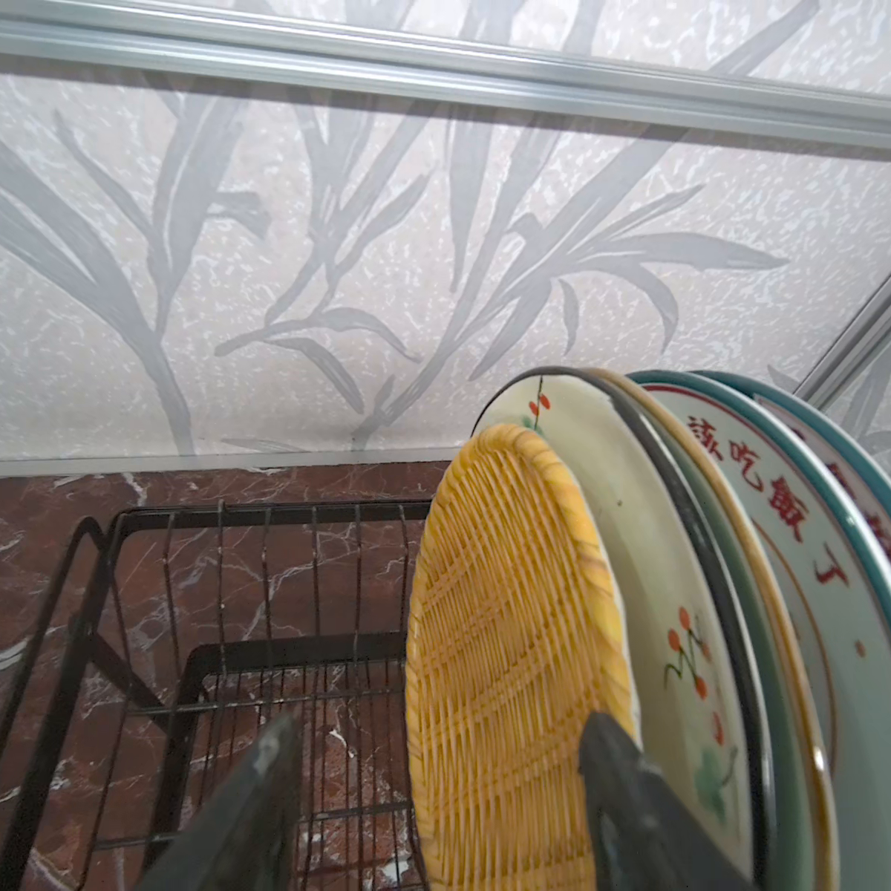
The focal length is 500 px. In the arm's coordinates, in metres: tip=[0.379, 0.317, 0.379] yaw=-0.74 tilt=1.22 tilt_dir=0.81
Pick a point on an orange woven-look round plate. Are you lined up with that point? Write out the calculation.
Orange woven-look round plate: at (512, 617)
Going straight down, the gripper lands at: (414, 856)
Offset right in the image ≈ 0.030 m
Offset up in the image ≈ 0.053 m
Image right, in the arm's axes = (cos(yaw), sin(yaw)) = (cos(-0.74), sin(-0.74)) = (0.738, -0.674)
Image up, in the arm's axes = (-sin(yaw), cos(yaw)) = (0.674, 0.738)
Move = offset right × image right + offset up × image up = 0.030 × (0.738, -0.674) + 0.053 × (0.674, 0.738) = (0.058, 0.019) m
Goal = tip + move = (0.379, 0.317) + (0.058, 0.019) = (0.437, 0.336) m
Length of the move = √(0.058² + 0.019²) = 0.061 m
Lined up (within 0.02 m)? 0.061 ≥ 0.02, so no
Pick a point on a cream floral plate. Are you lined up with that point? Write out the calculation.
Cream floral plate: at (651, 555)
Going straight down, the gripper lands at: (414, 856)
Offset right in the image ≈ 0.053 m
Offset up in the image ≈ 0.040 m
Image right, in the arm's axes = (cos(yaw), sin(yaw)) = (cos(-0.74), sin(-0.74)) = (0.738, -0.674)
Image up, in the arm's axes = (-sin(yaw), cos(yaw)) = (0.674, 0.738)
Move = offset right × image right + offset up × image up = 0.053 × (0.738, -0.674) + 0.040 × (0.674, 0.738) = (0.066, -0.006) m
Goal = tip + move = (0.379, 0.317) + (0.066, -0.006) = (0.445, 0.311) m
Length of the move = √(0.066² + (-0.006)²) = 0.066 m
Lined up (within 0.02 m)? 0.066 ≥ 0.02, so no
